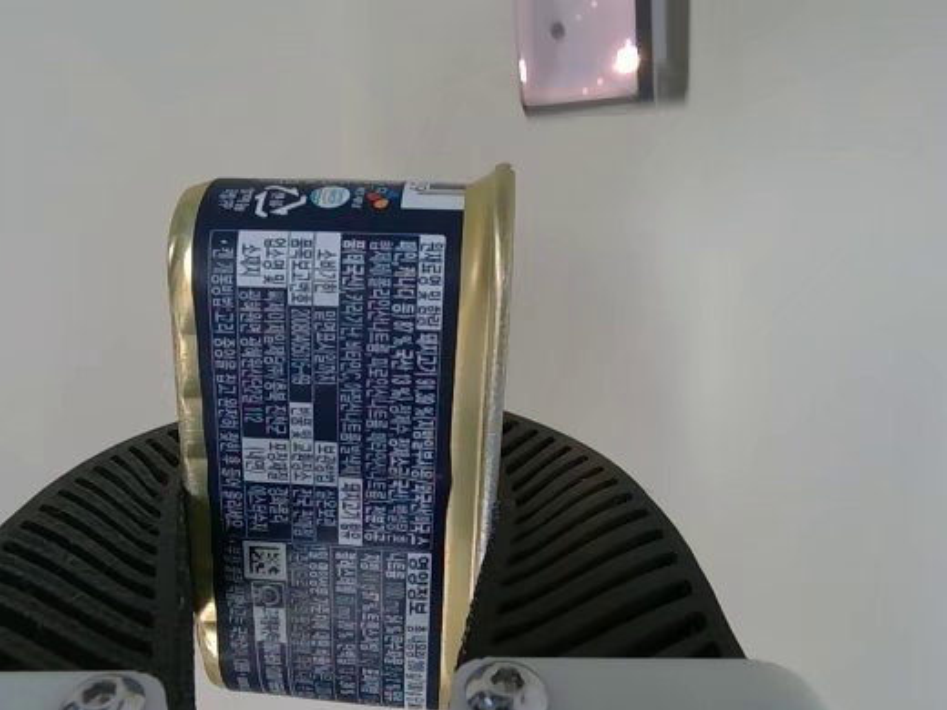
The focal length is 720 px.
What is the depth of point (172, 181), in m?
0.210
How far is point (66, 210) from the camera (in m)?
0.209
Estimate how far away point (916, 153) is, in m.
0.235
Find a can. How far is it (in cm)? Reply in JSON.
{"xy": [339, 308], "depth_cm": 9.1}
